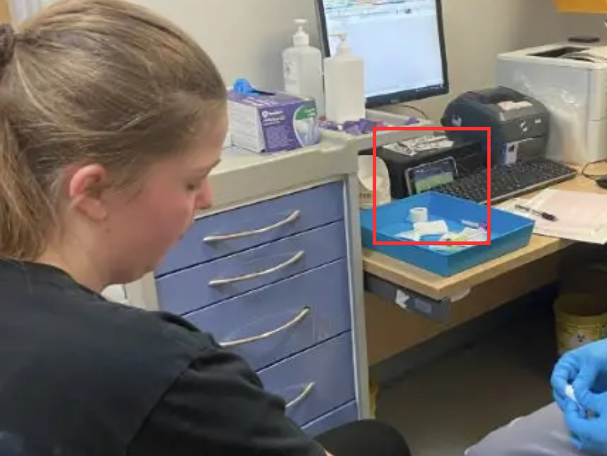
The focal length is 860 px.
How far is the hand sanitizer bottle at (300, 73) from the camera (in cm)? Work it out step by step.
Endpoints: (296, 19), (322, 115)
Real size ≈ 23.6 cm
Apparent size = √((322 − 296)² + (115 − 19)²) = 99 px
Depth = focal length × real size / apparent size = 860 × 23.6 / 99 = 205.0 cm
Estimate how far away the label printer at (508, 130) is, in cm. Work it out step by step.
Endpoints: (441, 122), (549, 122)
Real size ≈ 28.8 cm
Apparent size = 549 − 441 = 108 px
Depth = focal length × real size / apparent size = 860 × 28.8 / 108 = 229.3 cm
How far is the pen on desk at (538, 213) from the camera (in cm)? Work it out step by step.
Endpoints: (516, 204), (557, 219)
Real size ≈ 9.9 cm
Apparent size = √((557 − 516)² + (219 − 204)²) = 44 px
Depth = focal length × real size / apparent size = 860 × 9.9 / 44 = 193.5 cm
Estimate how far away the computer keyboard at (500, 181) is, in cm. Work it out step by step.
Endpoints: (431, 189), (576, 171)
Real size ≈ 36.3 cm
Apparent size = √((576 − 431)² + (189 − 171)²) = 146 px
Depth = focal length × real size / apparent size = 860 × 36.3 / 146 = 213.8 cm
